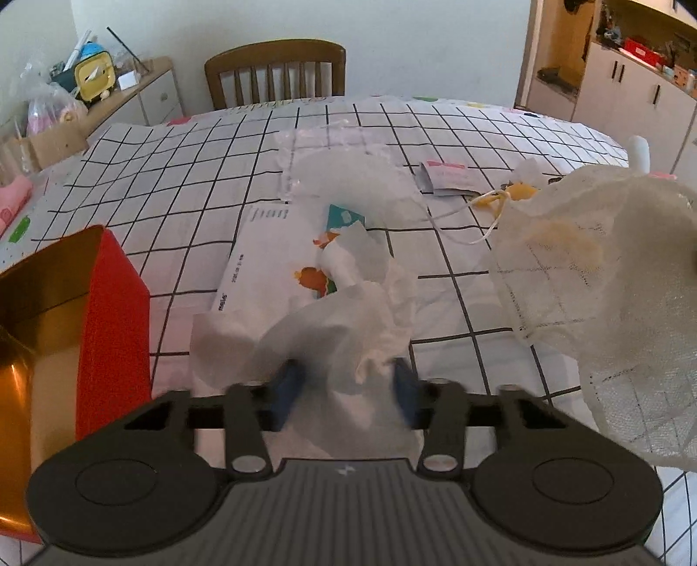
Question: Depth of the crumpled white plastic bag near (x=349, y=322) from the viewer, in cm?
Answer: Its depth is about 14.6 centimetres.

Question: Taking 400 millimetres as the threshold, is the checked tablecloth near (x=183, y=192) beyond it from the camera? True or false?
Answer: false

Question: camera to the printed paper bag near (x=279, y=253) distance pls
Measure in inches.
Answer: About 7.7 inches from the camera.

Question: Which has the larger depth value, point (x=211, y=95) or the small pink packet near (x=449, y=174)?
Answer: The more distant is point (x=211, y=95).

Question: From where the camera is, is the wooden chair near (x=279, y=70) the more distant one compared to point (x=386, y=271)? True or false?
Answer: true

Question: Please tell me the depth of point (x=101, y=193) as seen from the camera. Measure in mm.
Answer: 300 millimetres, roughly.

